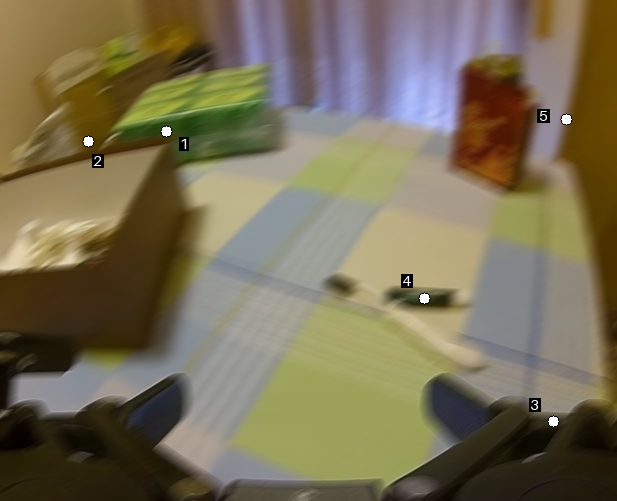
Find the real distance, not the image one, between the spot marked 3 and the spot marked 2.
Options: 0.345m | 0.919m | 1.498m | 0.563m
1.498m

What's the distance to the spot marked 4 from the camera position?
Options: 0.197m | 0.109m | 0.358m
0.358m

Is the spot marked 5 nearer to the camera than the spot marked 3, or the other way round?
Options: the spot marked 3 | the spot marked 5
the spot marked 3

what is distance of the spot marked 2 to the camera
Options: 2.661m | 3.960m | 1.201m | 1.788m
1.201m

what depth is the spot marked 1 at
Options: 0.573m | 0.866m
0.573m

